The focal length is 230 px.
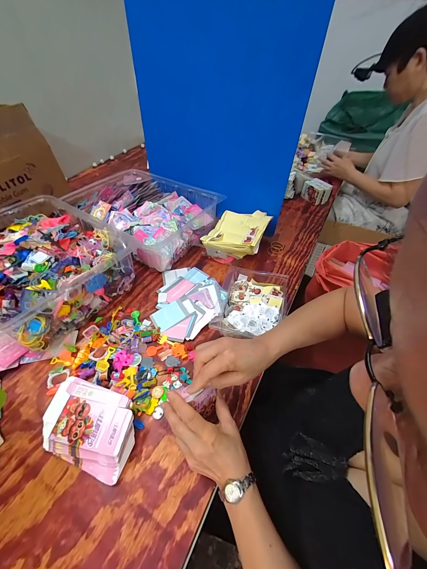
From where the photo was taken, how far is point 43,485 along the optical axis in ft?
1.201

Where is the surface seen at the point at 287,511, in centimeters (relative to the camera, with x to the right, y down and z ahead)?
(10.1, 31.0, 31.1)

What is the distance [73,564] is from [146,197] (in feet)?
2.776

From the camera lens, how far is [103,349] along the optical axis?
0.513m

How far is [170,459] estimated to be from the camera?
15.49 inches

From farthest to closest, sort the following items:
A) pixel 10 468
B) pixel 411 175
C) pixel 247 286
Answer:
pixel 411 175 → pixel 247 286 → pixel 10 468

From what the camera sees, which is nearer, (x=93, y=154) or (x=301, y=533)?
(x=301, y=533)

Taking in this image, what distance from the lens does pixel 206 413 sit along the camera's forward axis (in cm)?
36.4

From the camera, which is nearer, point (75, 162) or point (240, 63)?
point (240, 63)

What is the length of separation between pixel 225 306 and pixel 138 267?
31.1cm

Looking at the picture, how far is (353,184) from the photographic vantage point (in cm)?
104.1

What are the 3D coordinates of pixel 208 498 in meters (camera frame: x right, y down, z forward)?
(-0.008, 0.339, 0.360)

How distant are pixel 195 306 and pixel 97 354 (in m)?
0.244

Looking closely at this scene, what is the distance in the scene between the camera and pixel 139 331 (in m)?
0.536

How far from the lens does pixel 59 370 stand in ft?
1.607

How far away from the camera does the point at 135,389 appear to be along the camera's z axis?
45.8cm

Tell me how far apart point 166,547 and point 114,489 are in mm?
110

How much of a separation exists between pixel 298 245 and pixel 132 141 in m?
1.188

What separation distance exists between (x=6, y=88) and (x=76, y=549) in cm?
159.5

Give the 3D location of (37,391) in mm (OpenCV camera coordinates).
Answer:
(-357, 217, 461)

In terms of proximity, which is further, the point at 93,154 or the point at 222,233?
the point at 93,154

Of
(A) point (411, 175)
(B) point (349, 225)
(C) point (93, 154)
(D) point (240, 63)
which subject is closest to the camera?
(D) point (240, 63)

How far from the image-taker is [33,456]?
1.279ft
